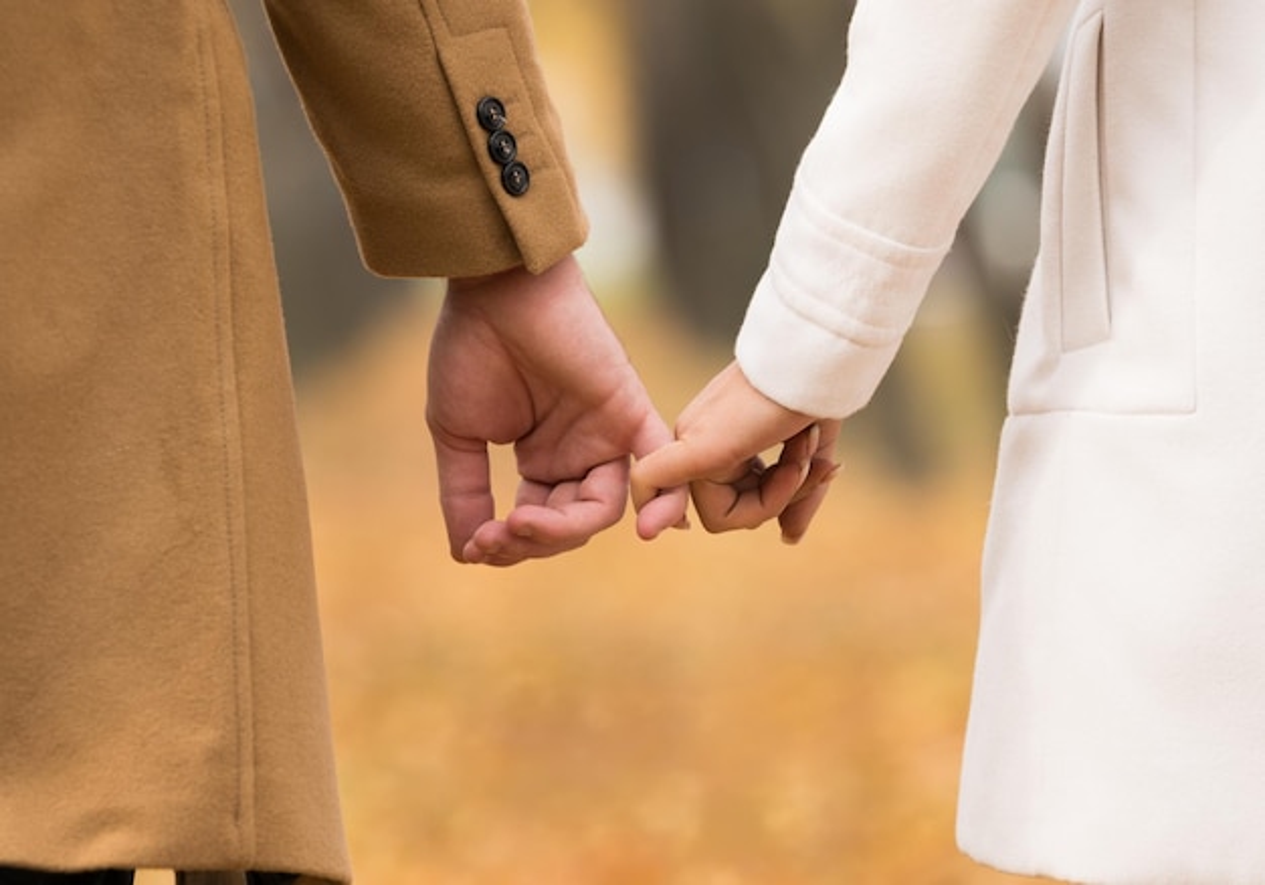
* **width across the coat cuff at pixel x=829, y=312:** 0.3 ft
* **the coat cuff at pixel x=829, y=312 depth value:** 4.7 ft
